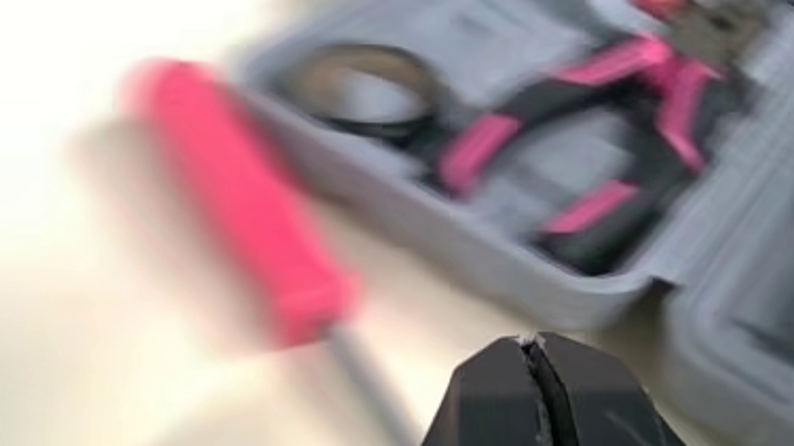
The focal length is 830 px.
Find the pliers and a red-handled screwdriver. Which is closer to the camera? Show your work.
Pliers: at (634, 68), depth: about 23.5 cm
Red-handled screwdriver: at (203, 127), depth: about 20.5 cm
Depths: 20.5 < 23.5
Answer: red-handled screwdriver
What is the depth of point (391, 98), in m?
0.220
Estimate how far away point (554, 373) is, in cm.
8.0
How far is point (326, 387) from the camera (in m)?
0.182
